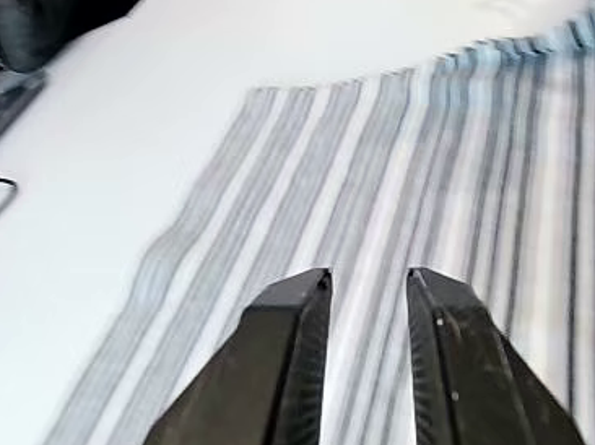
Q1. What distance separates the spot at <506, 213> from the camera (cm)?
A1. Somewhere near 19.6 cm.

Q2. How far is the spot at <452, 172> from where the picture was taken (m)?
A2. Looks like 0.230 m.

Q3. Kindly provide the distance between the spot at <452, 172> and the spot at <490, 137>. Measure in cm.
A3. I get 2.6 cm.

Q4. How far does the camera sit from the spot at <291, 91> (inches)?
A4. The depth is 14.9 in.

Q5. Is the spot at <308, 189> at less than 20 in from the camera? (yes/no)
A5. yes

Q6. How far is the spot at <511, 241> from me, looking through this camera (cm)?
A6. The spot at <511, 241> sits about 18.5 cm away.

